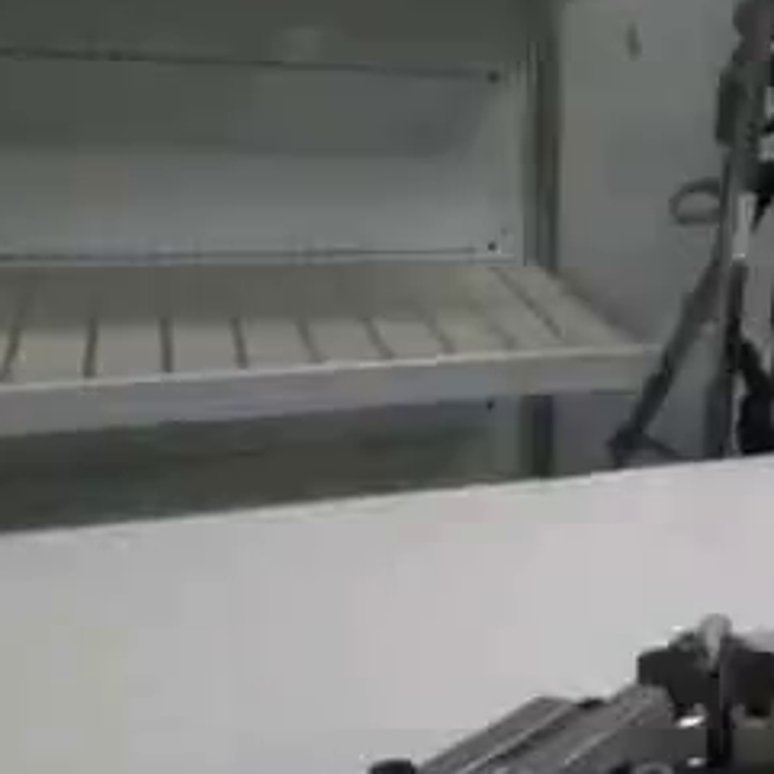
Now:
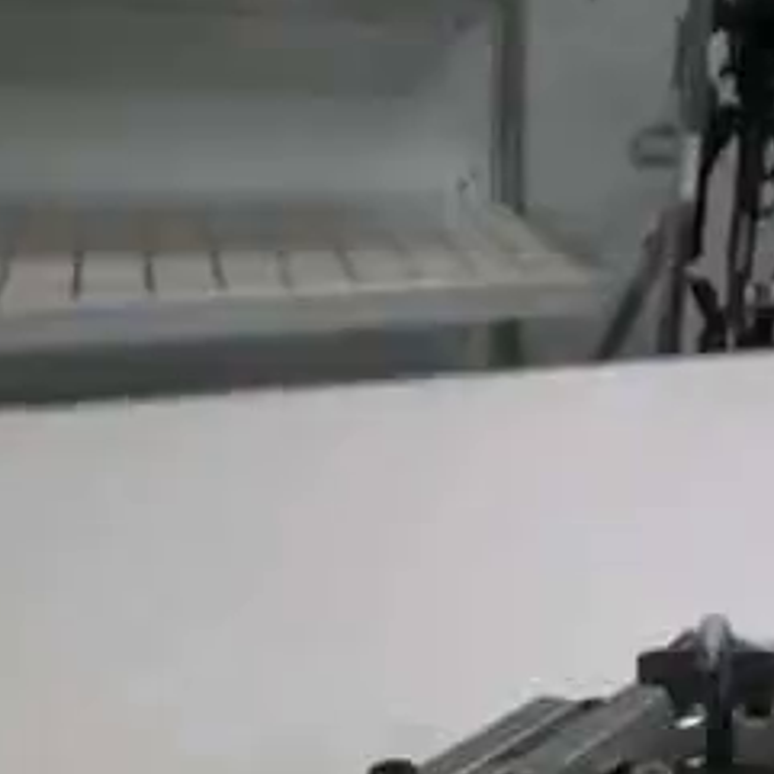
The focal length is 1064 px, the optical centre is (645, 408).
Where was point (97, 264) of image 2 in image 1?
[112, 337]
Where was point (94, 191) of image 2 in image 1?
[111, 254]
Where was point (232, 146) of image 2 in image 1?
[255, 206]
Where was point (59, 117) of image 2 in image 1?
[76, 178]
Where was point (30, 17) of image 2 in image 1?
[48, 76]
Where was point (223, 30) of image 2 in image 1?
[247, 87]
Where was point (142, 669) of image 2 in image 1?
out of view
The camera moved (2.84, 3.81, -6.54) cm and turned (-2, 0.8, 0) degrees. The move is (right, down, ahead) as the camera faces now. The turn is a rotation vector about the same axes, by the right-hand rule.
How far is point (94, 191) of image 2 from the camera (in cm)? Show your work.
In image 1: (111, 254)
Lens distortion: small
Corrected for the turn = (111, 254) rotated by (2, -0.8, 0) degrees = (89, 215)
Disparity in y = 215 - 191 = 24 px
Pixels from centre = 215 - 408 = -193 px
Depth = (focal length * move down - pixels from centre * move ahead) / disparity = (1064 * 3.81 - (-193) * (-6.54)) / 24 = (4053.84 - 1262.22) / 24 = 2791.62 / 24 = 116.3 cm
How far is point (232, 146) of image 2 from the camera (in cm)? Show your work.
In image 1: (255, 206)
Lens distortion: small
Corrected for the turn = (255, 206) rotated by (2, -0.8, 0) degrees = (235, 166)
Disparity in y = 166 - 146 = 20 px
Pixels from centre = 166 - 408 = -242 px
Depth = (focal length * move down - pixels from centre * move ahead) / disparity = (1064 * 3.81 - (-242) * (-6.54)) / 20 = (4053.84 - 1582.68) / 20 = 2471.16 / 20 = 123.6 cm
